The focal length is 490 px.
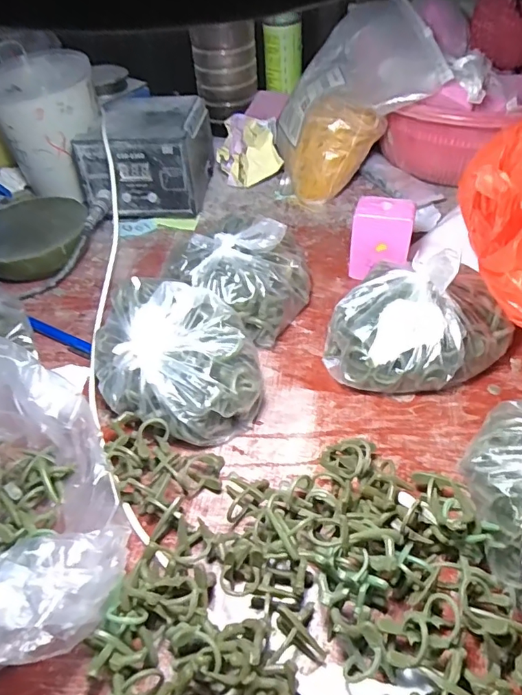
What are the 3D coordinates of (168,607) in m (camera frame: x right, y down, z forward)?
(-0.048, 0.136, 0.254)

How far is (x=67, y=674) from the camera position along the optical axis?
25.2cm

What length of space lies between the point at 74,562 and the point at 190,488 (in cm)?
8.5

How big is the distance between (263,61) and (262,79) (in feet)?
0.068

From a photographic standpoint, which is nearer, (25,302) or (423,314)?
(423,314)

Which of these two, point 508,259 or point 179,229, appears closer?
point 508,259

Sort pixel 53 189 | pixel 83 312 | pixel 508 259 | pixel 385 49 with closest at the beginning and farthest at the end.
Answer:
pixel 508 259
pixel 83 312
pixel 385 49
pixel 53 189

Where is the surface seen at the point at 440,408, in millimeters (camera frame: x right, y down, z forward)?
(129, 44, 351)

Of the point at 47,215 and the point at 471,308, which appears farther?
the point at 47,215

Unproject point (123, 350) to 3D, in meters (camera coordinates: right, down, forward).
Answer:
(-0.093, 0.002, 0.329)

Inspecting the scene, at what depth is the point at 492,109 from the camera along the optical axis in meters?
0.451

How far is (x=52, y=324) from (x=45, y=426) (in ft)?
0.446

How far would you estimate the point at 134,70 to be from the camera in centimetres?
116.0

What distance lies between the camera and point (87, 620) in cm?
24.2

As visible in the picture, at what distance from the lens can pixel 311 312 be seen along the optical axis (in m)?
0.428

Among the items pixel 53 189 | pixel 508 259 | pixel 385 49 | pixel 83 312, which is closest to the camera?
pixel 508 259

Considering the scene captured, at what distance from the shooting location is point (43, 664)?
253 mm

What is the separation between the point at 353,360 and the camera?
353 mm

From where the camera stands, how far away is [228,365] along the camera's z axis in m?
0.325

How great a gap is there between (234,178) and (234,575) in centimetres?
43.7

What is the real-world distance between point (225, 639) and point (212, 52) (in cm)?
62.0

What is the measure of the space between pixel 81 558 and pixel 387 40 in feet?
1.728

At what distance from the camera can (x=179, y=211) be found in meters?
0.520
